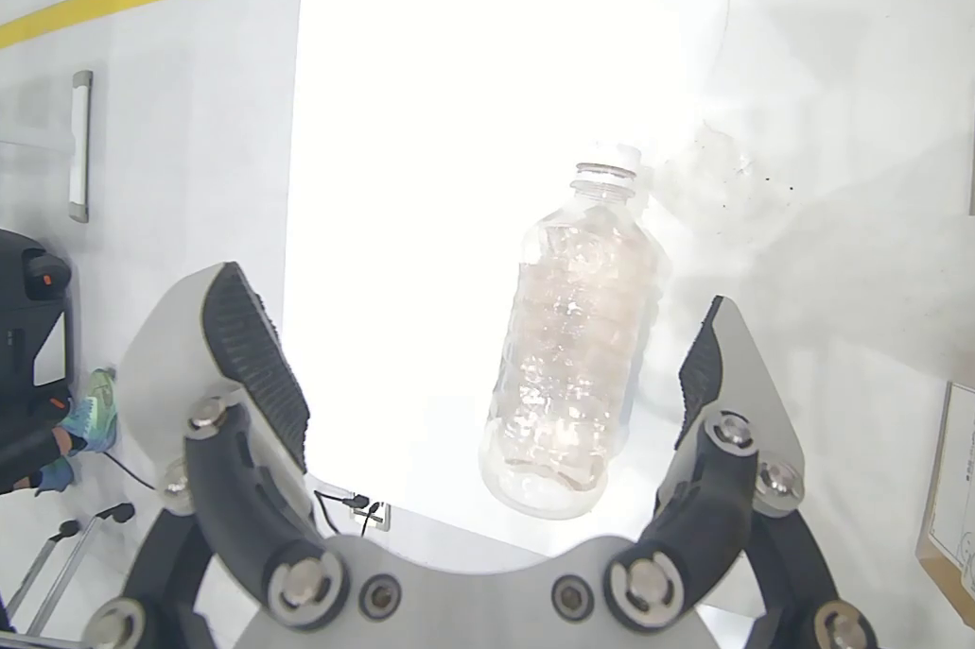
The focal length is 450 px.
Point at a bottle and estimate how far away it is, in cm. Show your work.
Position in the image: (587, 269)
Edges: (536, 515), (613, 146)
Size in pixels = √((613 - 536)² + (515 - 146)²) = 377 px
Real size ≈ 18.0 cm
Distance = focal length · real size / size in pixels = 450 · 18.0 / 377 = 21.5 cm
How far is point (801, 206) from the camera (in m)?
0.22
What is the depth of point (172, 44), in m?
1.23
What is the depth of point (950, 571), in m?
0.19
